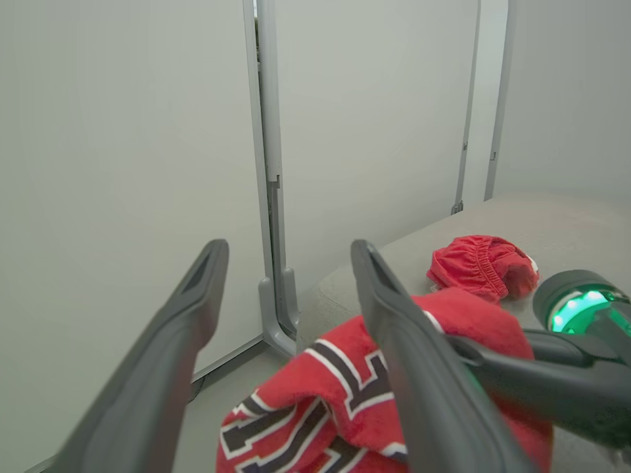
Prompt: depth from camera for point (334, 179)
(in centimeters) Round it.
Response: About 93 cm

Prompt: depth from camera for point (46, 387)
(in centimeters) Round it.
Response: About 54 cm

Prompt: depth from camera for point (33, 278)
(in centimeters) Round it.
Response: About 49 cm

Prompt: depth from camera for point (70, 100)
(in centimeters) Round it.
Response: About 46 cm

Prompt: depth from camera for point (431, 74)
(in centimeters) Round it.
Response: About 113 cm

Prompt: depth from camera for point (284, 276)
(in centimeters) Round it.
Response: About 90 cm

